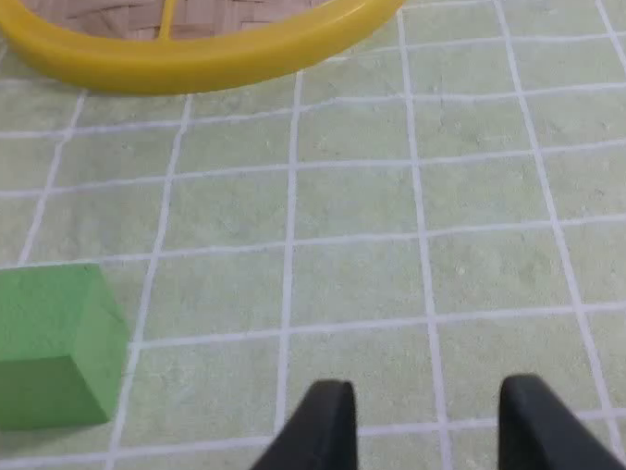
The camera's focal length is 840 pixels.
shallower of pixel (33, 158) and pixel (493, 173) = pixel (493, 173)
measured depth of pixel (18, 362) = 0.24 metres
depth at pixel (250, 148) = 0.35 metres
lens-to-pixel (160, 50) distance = 0.38 metres
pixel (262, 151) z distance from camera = 0.35 metres
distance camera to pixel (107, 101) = 0.39 metres
